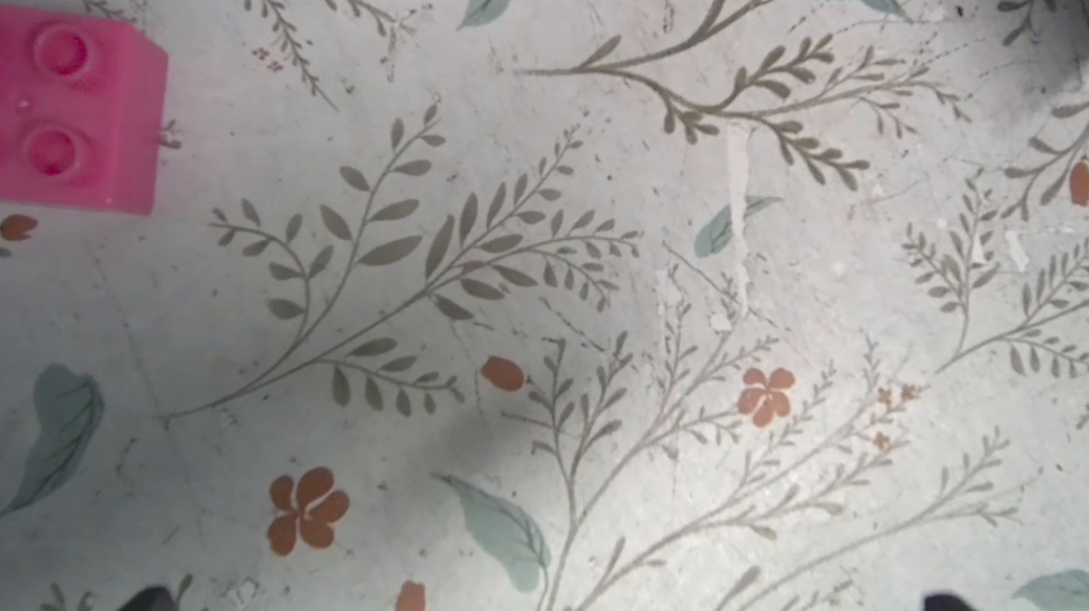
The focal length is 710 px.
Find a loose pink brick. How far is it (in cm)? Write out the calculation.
Position in the image: (37, 103)
Edges: (29, 203), (51, 12)
Size in pixels = sqrt((51 - 29)^2 + (203 - 12)^2) = 192 px
Physical size: about 3.2 cm
Depth = focal length * physical size / size in pixels = 710 * 3.2 / 192 = 11.8 cm
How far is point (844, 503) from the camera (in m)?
0.170
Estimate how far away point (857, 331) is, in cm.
17.2
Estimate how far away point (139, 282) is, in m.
0.142
